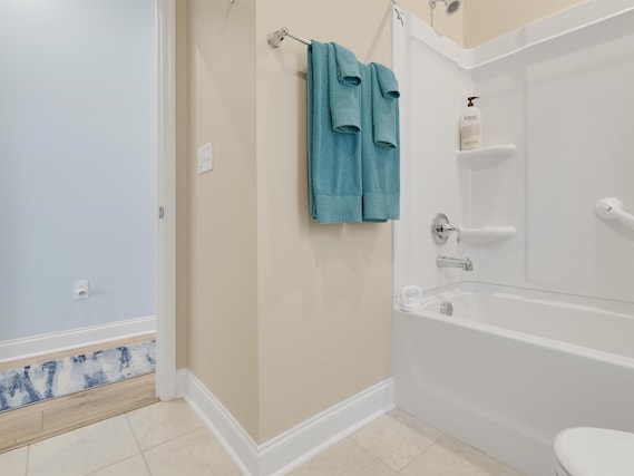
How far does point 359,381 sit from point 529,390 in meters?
0.63

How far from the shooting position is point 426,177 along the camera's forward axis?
1777mm

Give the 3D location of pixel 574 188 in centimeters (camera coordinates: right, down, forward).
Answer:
(128, -24, 166)

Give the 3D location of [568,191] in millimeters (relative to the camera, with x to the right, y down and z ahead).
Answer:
(1266, -236, 1678)

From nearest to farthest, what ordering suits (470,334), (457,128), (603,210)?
(470,334) → (603,210) → (457,128)

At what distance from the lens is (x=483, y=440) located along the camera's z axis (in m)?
1.27

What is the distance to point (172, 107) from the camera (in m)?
1.53

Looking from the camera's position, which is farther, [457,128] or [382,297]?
[457,128]

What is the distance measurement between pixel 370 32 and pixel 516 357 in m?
1.44

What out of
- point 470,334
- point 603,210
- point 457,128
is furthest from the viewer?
point 457,128

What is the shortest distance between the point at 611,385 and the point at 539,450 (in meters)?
0.33

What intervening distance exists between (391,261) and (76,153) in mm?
2197

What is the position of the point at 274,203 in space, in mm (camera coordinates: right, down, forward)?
(-150, -121, 1112)

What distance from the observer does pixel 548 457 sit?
3.61 ft

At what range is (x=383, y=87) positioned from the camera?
1.35m

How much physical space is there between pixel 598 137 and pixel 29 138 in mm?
3191

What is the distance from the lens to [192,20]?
60.2 inches

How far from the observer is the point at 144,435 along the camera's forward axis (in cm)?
130

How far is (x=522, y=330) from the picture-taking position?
178 centimetres

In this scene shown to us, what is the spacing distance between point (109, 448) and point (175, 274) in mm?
743

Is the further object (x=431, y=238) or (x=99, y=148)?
(x=99, y=148)

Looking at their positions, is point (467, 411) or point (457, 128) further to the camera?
point (457, 128)

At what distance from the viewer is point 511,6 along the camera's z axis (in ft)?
6.31
